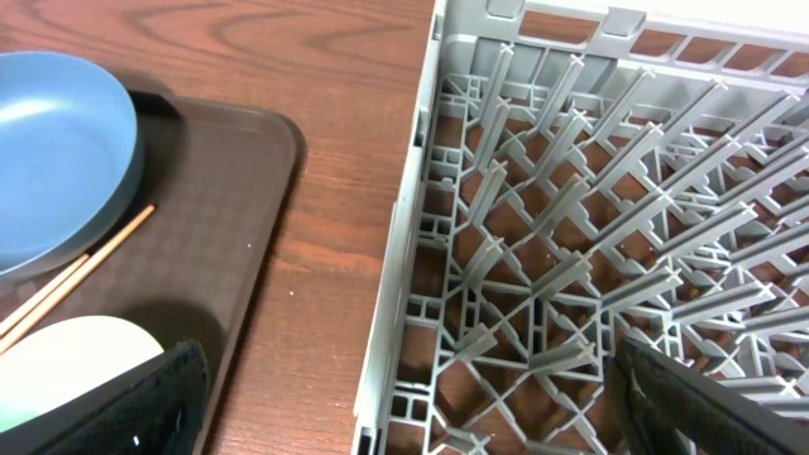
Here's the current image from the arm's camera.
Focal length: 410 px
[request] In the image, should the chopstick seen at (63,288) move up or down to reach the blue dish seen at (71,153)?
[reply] up
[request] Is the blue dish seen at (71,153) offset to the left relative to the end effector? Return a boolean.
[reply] true
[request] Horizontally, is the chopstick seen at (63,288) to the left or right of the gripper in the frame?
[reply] left
